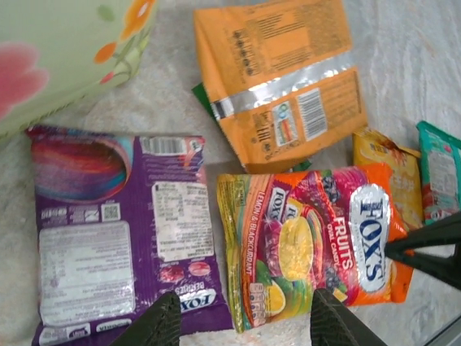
Moving from the teal packet at (438, 175) to the purple packet at (117, 236), does the horizontal pixel coordinate increase?
Answer:
No.
Turned a quarter turn counterclockwise, would the purple packet at (117, 236) sit above the teal packet at (438, 175) in the picture?
Answer:
No.
